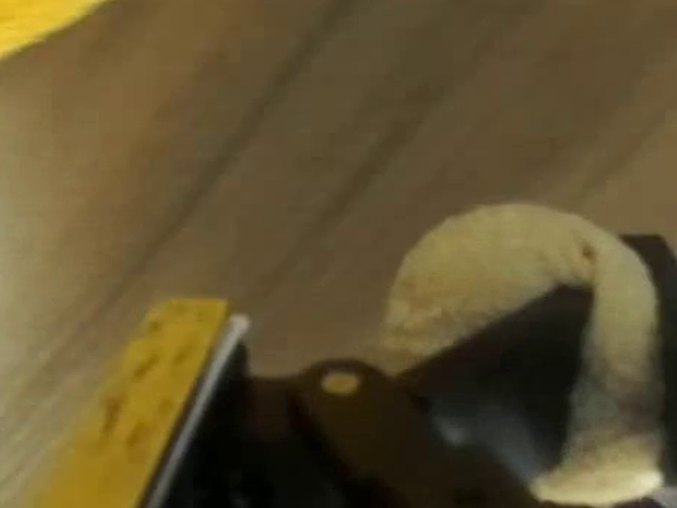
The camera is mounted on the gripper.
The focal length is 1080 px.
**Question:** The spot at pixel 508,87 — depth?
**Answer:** About 255 mm from the camera.

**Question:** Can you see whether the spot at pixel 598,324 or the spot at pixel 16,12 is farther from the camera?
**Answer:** Looks like the spot at pixel 16,12.

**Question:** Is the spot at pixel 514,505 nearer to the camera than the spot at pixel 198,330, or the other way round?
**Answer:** It's the spot at pixel 514,505.

